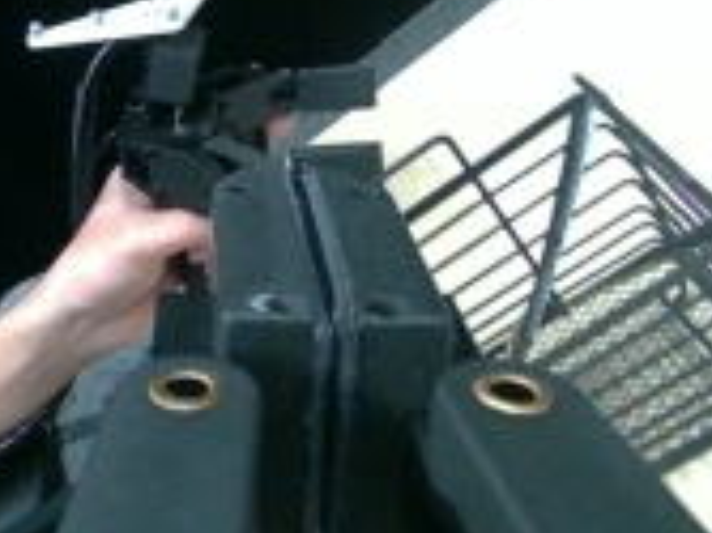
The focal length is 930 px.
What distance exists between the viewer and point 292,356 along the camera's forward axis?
81mm

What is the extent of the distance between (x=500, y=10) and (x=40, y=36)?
28.7cm

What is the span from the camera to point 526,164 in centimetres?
49.5

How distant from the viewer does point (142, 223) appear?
0.431 m

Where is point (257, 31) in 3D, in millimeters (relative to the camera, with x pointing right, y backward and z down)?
(-140, -1298, -335)

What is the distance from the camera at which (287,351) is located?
8.1 centimetres

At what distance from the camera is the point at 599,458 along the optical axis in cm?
6.8

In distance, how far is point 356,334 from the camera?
0.262ft

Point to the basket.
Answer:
(624, 300)

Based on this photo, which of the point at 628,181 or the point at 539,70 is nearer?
the point at 628,181

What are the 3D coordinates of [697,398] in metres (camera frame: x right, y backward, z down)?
(0.130, -0.394, 0.050)

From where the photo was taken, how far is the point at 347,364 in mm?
81

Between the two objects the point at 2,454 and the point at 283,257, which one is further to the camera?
the point at 2,454

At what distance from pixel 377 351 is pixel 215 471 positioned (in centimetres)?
2.1

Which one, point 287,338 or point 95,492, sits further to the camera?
point 287,338

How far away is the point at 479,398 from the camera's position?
0.244 ft

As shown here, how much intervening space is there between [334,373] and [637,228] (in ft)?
1.258

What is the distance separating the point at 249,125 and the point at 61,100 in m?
0.877
